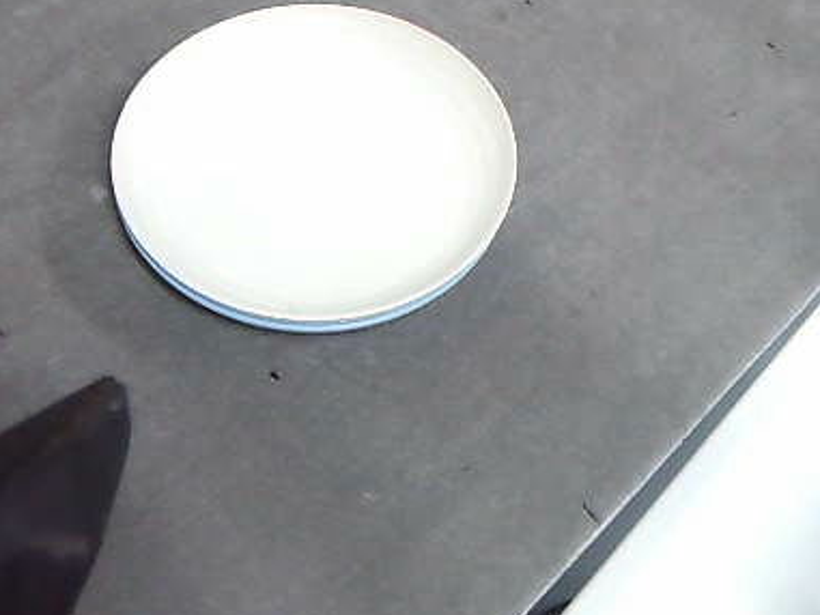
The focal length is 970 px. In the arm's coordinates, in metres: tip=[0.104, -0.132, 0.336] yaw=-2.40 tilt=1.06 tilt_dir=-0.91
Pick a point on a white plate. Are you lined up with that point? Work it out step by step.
White plate: at (313, 158)
Where the gripper would land if lowered straight down: below the image
Gap right in the image ≈ -0.057 m
Gap up in the image ≈ 0.279 m
Image right, in the arm's axes = (cos(yaw), sin(yaw)) = (cos(-2.40), sin(-2.40)) = (-0.737, -0.675)
Image up, in the arm's axes = (-sin(yaw), cos(yaw)) = (0.675, -0.737)
Move = gap right * image right + gap up * image up = -0.057 * (-0.737, -0.675) + 0.279 * (0.675, -0.737) = (0.230, -0.167) m
New position = tip + move = (0.104, -0.132) + (0.230, -0.167) = (0.334, -0.299) m
Length of the move = sqrt(0.230^2 + (-0.167)^2) = 0.284 m
Lined up (within 0.02 m)? 0.284 >= 0.02, so no
